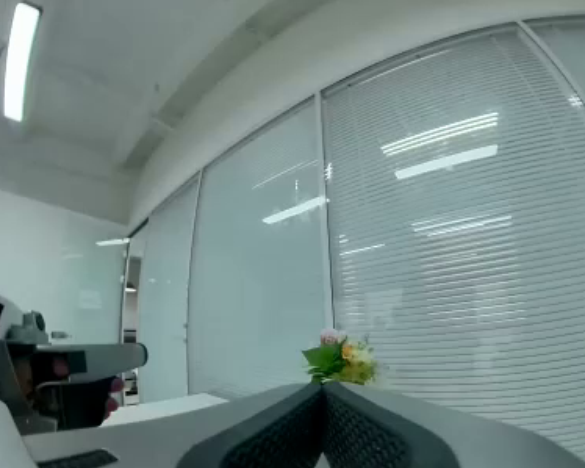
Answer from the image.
Can you tell me whether the point at [235, 356] or the point at [438, 257] is closer to the camera? the point at [438, 257]
What's the distance to the point at [423, 221] from the camera position? Round it. 28 inches
Work out whether the point at [232, 241] or the point at [506, 207] is the more distant one. the point at [232, 241]
In terms of depth, which comes first from the camera: the point at [227, 229] or the point at [398, 61]? the point at [398, 61]
Using depth, how far is the point at [423, 221] from the point at [438, 257]? Round it. 5 inches
